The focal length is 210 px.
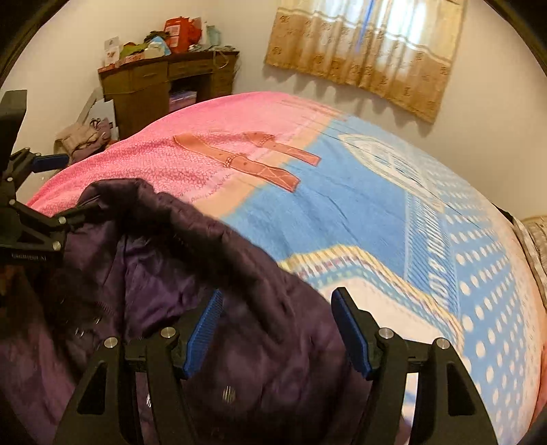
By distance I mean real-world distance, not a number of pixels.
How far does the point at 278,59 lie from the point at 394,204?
163.7 cm

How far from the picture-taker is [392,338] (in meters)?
0.065

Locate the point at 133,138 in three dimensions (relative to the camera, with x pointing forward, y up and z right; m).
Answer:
(0.362, 0.221, -0.322)

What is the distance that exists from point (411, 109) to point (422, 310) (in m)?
1.515

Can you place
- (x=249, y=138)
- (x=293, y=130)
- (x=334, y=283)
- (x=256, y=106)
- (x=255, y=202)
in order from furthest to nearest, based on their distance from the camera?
(x=256, y=106) > (x=293, y=130) > (x=249, y=138) > (x=255, y=202) > (x=334, y=283)

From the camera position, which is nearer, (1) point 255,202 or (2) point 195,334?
(2) point 195,334

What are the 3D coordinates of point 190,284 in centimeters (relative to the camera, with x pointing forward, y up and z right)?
(16.7, -4.2, -7.2)

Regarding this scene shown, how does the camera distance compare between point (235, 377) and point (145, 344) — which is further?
point (235, 377)

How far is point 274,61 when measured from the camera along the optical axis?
1.282 metres

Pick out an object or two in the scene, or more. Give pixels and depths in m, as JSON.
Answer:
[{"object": "brown wooden cabinet", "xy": [144, 89], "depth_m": 0.887}, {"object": "dark purple padded jacket", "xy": [154, 274], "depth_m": 0.167}]

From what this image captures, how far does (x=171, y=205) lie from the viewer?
0.501 feet

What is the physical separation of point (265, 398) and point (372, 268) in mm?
197

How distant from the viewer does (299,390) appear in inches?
4.85

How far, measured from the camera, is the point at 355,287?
0.225 meters

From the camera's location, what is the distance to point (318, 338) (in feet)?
0.480

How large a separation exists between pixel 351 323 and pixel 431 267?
0.932 feet

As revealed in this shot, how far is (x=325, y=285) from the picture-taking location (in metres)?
0.221

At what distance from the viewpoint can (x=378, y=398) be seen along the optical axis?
4.2 cm
